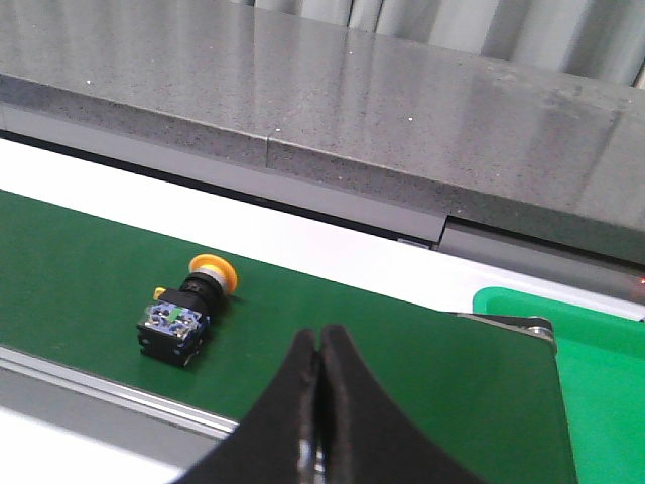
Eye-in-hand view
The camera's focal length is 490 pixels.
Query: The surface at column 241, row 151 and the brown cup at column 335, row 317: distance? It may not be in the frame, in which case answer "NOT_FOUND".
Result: NOT_FOUND
Query: Tell me whether the green tray at column 594, row 342 is closer to the camera than the surface at column 267, row 150. (Y/N)
It may not be in the frame, in which case answer "NOT_FOUND".
Result: Y
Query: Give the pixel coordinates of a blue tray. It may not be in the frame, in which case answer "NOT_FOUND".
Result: NOT_FOUND
